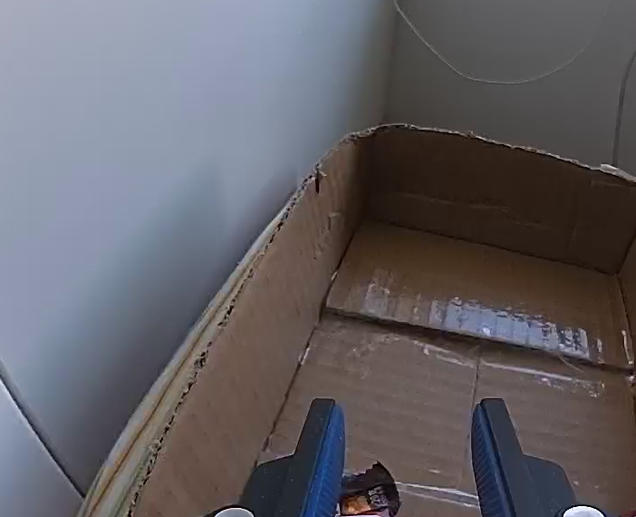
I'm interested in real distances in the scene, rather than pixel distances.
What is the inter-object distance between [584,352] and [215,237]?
0.206 meters

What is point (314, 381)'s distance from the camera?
9.14 inches

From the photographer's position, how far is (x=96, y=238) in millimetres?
205

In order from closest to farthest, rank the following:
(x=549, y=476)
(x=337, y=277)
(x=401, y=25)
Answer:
(x=549, y=476) < (x=337, y=277) < (x=401, y=25)

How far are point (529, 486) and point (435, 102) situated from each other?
657 millimetres

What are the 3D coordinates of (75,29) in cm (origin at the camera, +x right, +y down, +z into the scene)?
(-8.2, -7.4, 16.1)

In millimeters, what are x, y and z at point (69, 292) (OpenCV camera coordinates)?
(-94, 12, 194)

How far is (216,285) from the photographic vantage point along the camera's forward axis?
32.5 cm

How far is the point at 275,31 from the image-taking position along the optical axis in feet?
1.054

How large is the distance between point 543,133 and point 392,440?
0.558 metres

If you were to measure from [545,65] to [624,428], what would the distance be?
516 mm

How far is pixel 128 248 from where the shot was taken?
229 mm

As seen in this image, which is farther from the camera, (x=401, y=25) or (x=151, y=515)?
(x=401, y=25)

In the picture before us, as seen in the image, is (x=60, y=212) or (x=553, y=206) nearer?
(x=60, y=212)

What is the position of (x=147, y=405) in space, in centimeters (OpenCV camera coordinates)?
(-7.4, 6.1, 22.3)

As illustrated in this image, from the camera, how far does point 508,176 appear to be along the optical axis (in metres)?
0.281

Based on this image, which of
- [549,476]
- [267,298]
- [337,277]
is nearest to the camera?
[549,476]

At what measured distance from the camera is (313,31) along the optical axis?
1.259 ft

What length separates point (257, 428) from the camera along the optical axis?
0.652ft

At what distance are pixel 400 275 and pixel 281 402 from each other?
9.7 cm

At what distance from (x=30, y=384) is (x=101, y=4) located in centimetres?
13.2

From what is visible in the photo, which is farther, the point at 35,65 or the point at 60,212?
the point at 60,212

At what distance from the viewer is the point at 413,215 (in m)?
0.310
